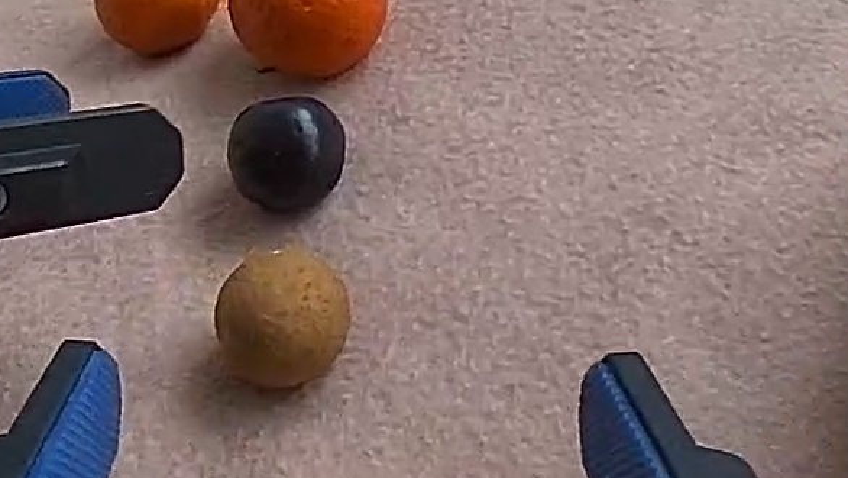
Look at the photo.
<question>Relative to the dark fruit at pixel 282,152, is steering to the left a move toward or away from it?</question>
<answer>Toward</answer>
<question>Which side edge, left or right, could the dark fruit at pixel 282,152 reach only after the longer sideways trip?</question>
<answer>Right</answer>
